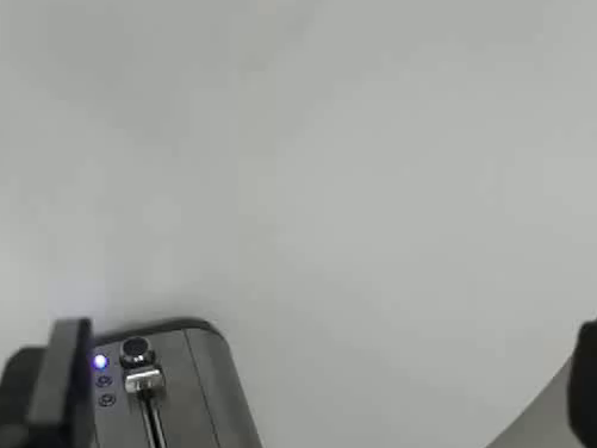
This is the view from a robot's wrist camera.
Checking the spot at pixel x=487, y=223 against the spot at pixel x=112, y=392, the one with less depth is the spot at pixel x=112, y=392.
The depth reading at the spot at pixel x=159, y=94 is 56.6 centimetres.
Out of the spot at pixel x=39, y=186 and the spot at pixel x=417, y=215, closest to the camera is the spot at pixel x=39, y=186.
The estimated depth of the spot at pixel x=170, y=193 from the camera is 61.0 centimetres.
